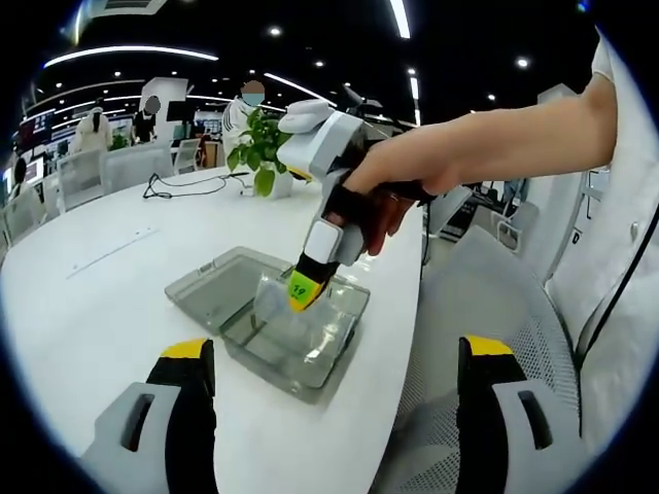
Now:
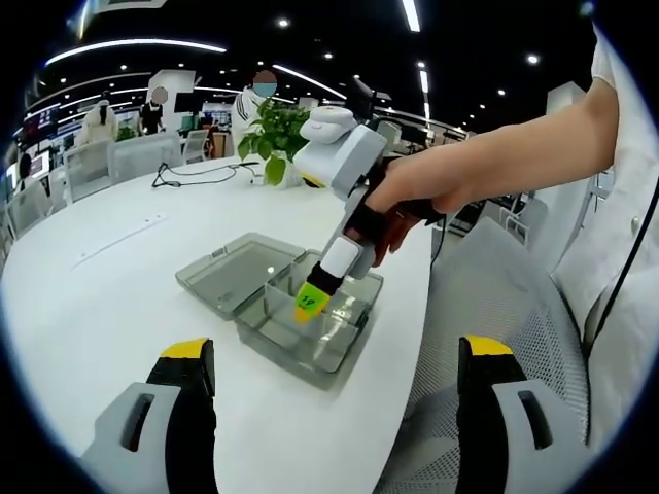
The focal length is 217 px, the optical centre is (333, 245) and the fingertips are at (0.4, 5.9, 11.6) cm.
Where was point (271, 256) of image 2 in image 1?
[258, 271]
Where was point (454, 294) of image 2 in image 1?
[444, 303]
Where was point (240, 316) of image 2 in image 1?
[226, 332]
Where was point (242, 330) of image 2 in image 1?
[229, 346]
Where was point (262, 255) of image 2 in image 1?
[249, 270]
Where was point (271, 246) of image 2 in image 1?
[258, 260]
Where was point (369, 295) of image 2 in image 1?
[356, 309]
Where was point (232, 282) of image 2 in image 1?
[220, 297]
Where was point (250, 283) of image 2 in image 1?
[238, 298]
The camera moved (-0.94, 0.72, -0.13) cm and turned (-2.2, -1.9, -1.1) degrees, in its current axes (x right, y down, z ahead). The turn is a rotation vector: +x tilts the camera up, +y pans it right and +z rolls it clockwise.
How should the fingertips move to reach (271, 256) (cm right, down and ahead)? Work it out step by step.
Match in image 1: (258, 271)
Lens distortion: small
Corrected for the turn = (258, 271) rotated by (2.2, 1.9, 1.1) degrees = (266, 261)
Shift in x = 266 - 271 = -5 px, too small to triangulate
Depth by eye: about 32.0 cm
Right of the camera: about -9.5 cm
Down from the camera: about 1.7 cm
From the fingertips = (right, down, depth) - fingertips = (-9.5, 1.7, 32.0) - (0.4, 5.9, 11.6) = (-9.9, -4.2, 20.4) cm
Between the fingers? no
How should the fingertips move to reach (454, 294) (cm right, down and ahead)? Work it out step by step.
Match in image 1: (444, 303)
Lens distortion: too large to triangulate
Depth by eye: about 29.4 cm
Right of the camera: about 18.8 cm
Down from the camera: about 7.6 cm
From the fingertips = (right, down, depth) - fingertips = (18.8, 7.6, 29.4) - (0.4, 5.9, 11.6) = (18.4, 1.7, 17.8) cm
Between the fingers? no
